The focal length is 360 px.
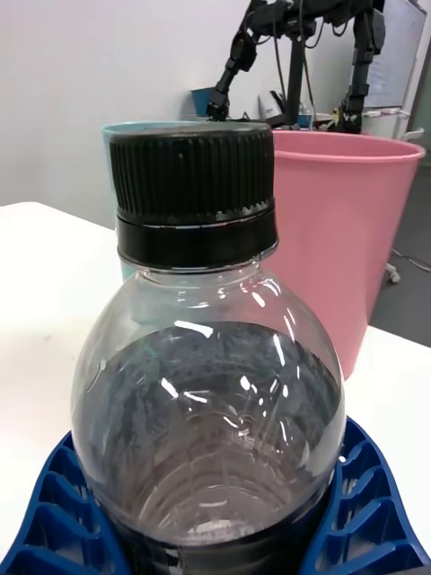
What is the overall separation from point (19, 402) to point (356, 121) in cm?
80.5

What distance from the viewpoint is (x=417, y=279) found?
7.759ft

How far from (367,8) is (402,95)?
4.208 meters

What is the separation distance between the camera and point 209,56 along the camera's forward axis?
185.9 cm

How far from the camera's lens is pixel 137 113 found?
1647mm

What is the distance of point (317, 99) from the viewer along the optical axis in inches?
114.25

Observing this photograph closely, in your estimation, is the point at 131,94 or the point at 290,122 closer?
the point at 290,122

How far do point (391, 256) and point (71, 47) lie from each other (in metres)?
2.437

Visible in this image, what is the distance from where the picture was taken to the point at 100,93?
147.7cm

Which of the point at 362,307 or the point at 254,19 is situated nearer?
the point at 362,307

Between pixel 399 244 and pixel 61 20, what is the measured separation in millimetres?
2710

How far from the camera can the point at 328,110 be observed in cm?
313.1

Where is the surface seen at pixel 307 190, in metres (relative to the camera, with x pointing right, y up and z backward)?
(0.067, 0.070, -0.247)

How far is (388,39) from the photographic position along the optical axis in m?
3.128

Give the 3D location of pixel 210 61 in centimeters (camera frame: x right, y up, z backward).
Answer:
(-0.7, 123.2, -187.8)

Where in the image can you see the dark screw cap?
[192,202]

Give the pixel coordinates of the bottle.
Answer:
(209,395)

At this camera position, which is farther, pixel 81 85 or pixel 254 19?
pixel 81 85

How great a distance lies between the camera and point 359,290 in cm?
29.2
